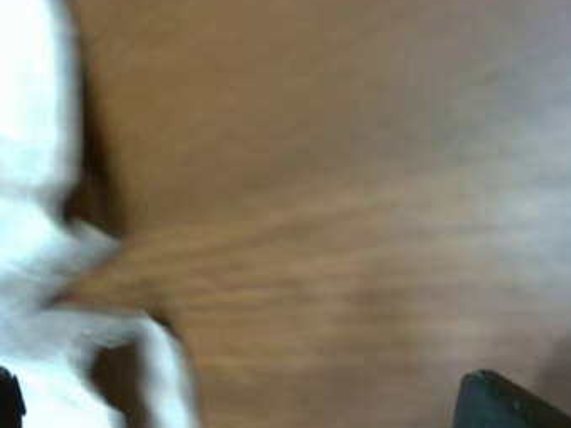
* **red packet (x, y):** not visible
* **estimated 3D distance, pixel <263, 373> to pixel <531, 324> (inches):** 3.3
* **pixel of the table:** <411, 150>
